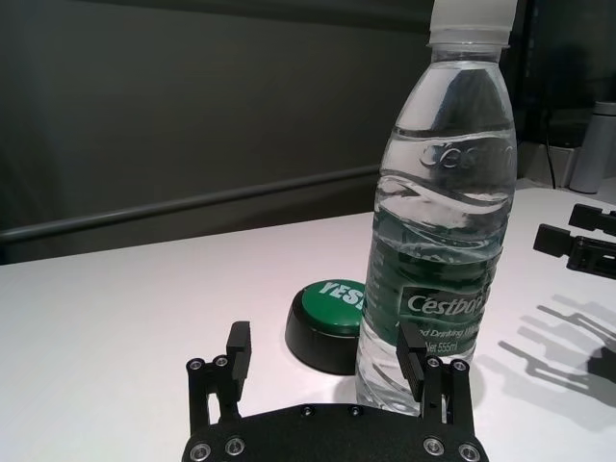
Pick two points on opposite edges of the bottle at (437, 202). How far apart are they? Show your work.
Real span ≈ 5.4 cm
Edges: (376, 191), (508, 215)
Apparent span = √((508 − 376)² + (215 − 191)²) = 134 px
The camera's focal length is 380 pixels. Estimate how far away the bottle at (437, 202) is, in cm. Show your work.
Depth = focal length × real span / apparent span = 380 × 5.4 / 134 = 15.3 cm
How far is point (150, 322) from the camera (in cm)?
32.1
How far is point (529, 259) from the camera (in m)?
0.420
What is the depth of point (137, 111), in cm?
79.1
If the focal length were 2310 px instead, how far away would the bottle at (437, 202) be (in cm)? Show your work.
Depth = focal length × real span / apparent span = 2310 × 5.4 / 134 = 93.1 cm
